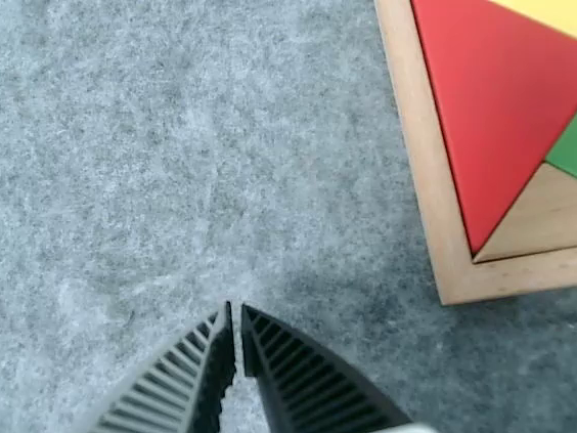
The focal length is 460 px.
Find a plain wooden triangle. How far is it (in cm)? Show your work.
Pixel: (560, 212)
Edges: (533, 176), (546, 250)
Span in the image = sqrt((546 - 533)^2 + (250 - 176)^2) = 75 px
Real span: about 2.0 cm
Depth = focal length * real span / span in the image = 460 * 2.0 / 75 = 12.3 cm
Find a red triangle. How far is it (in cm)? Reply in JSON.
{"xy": [512, 79], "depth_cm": 13.0}
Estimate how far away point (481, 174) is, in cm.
12.8
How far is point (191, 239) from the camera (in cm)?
15.6
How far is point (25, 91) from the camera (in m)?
0.186
